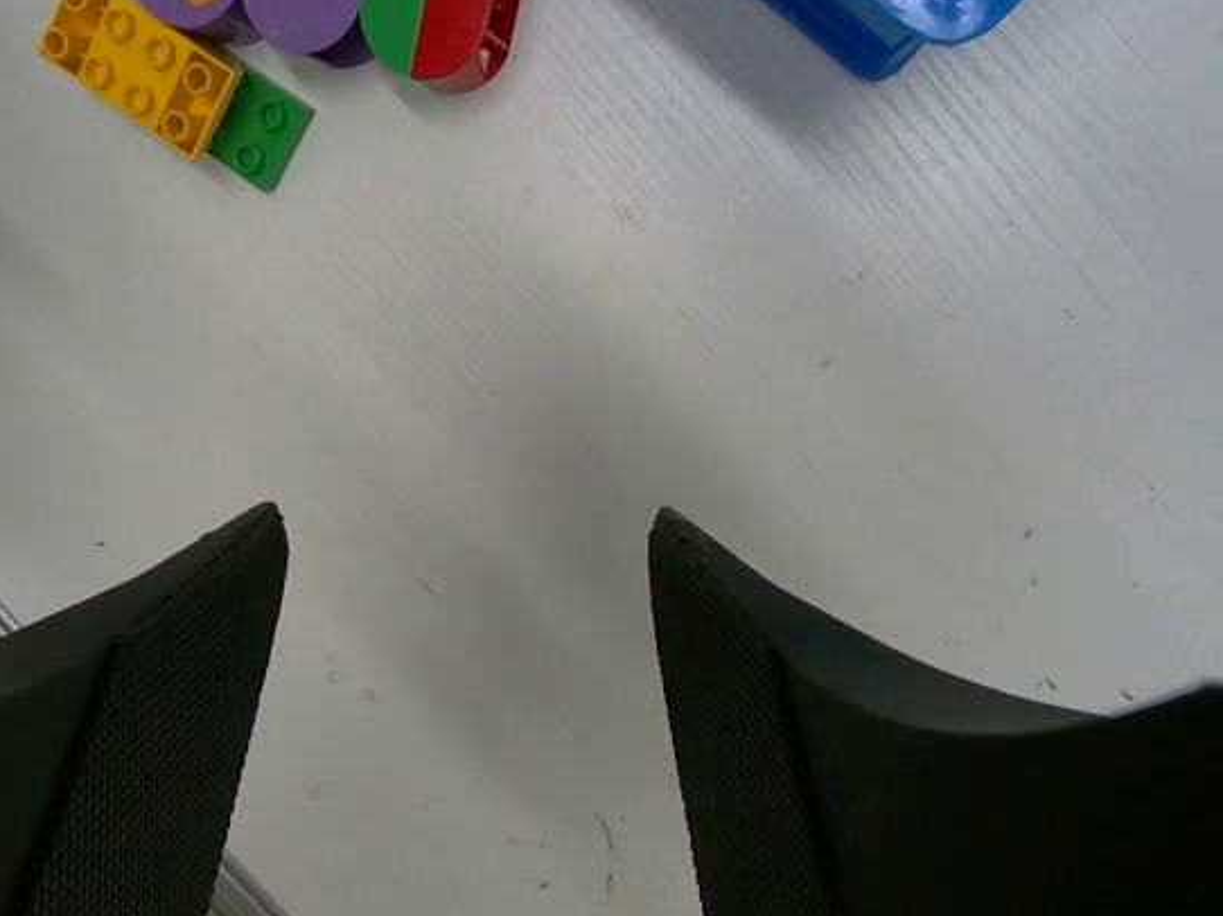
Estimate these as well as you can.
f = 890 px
d(the small green brick at (x=262, y=127), the yellow brick at (x=163, y=77)): 3.3 cm
object width the yellow brick at (x=163, y=77): 2.9 cm
the yellow brick at (x=163, y=77) observed depth: 27.4 cm
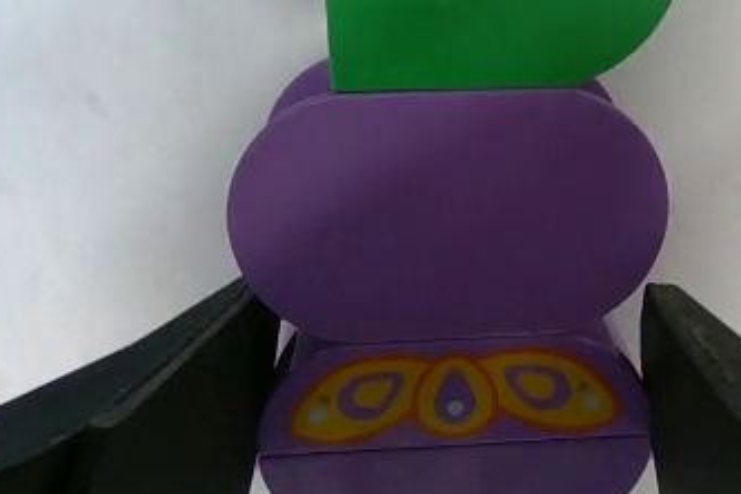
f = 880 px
d(the purple oval lego at (x=394, y=216), the long green plastic brick at (x=463, y=16)): 2.9 cm
the long green plastic brick at (x=463, y=16) observed depth: 11.3 cm
